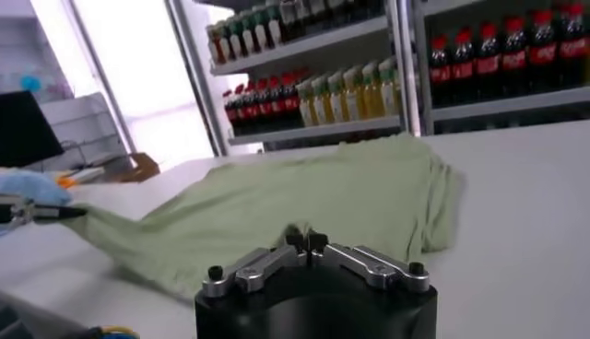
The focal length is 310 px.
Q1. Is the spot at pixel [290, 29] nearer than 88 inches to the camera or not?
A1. Yes

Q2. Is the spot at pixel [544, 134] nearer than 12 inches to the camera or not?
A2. No

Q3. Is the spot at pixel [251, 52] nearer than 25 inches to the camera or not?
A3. No

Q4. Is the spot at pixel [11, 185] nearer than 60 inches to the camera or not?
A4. Yes

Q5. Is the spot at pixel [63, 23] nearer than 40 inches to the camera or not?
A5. No

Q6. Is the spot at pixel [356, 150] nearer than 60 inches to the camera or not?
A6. Yes

